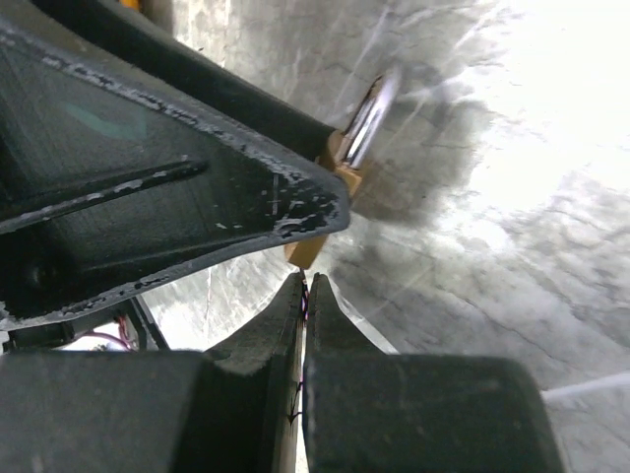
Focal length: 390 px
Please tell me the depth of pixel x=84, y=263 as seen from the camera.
9.7 cm
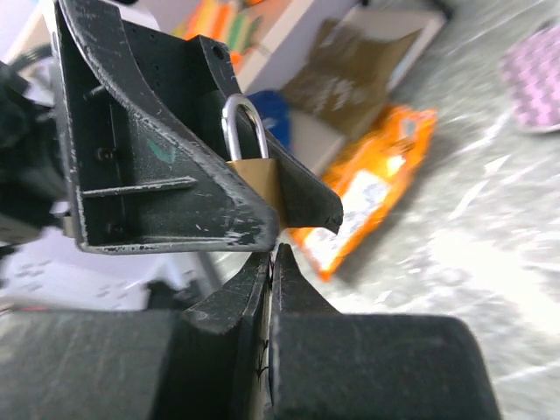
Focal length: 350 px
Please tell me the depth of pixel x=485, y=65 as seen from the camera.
48.4 cm
